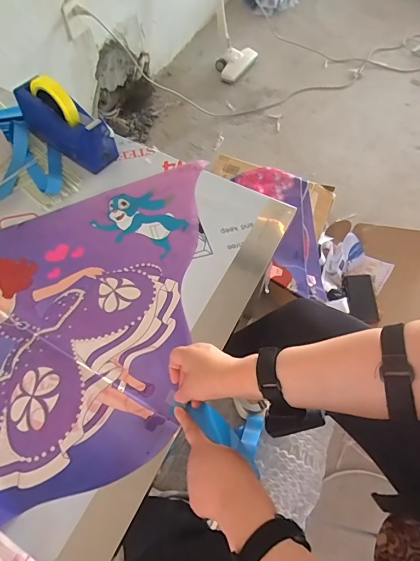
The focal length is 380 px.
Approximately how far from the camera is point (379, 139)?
1.43 metres

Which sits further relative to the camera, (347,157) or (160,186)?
(347,157)

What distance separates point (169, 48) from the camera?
66.01 inches

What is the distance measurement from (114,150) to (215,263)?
312 millimetres

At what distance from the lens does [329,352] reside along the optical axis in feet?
1.27

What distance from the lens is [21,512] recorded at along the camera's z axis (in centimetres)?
46.0

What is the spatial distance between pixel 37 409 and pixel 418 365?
479mm

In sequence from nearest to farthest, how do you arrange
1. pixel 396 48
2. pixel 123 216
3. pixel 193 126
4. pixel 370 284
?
pixel 123 216, pixel 370 284, pixel 193 126, pixel 396 48

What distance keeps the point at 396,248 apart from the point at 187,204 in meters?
0.74

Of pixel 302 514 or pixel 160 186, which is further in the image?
pixel 302 514

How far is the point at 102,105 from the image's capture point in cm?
144.2

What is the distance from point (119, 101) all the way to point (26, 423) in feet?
4.61

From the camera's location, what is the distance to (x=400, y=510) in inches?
19.48

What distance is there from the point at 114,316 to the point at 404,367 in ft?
1.38

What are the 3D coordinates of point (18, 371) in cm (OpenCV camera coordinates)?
(-28.0, 13.4, 55.1)

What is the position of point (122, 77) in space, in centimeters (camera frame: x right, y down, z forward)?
(-31.6, -73.4, 135.9)

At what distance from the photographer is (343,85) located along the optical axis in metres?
1.56

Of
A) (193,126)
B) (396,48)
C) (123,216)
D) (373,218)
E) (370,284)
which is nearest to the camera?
(123,216)

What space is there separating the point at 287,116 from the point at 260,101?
0.13 metres

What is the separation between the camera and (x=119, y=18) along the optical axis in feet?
3.96

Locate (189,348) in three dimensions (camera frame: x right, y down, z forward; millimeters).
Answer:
(-27, 90, 499)

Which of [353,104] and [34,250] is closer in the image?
[34,250]

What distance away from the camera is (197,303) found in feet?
2.01
